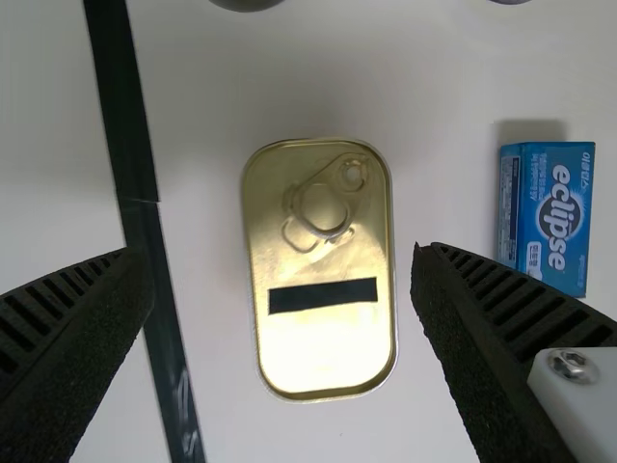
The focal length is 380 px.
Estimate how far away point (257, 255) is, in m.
0.140
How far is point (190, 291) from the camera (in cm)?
18.9
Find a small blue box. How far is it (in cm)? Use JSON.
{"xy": [545, 177], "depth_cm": 17.9}
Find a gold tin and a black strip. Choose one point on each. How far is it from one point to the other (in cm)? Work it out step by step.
Gold tin: pixel (315, 195), depth ≈ 13.8 cm
Black strip: pixel (122, 110), depth ≈ 17.6 cm
Difference across the image ≈ 10.0 cm
Depth difference = 17.6 - 13.8 = 3.8 cm
Straight-line distance = √(difference across the image² + depth difference²) = √(10.0² + 3.8²) = 10.7 cm
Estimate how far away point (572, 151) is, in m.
0.179
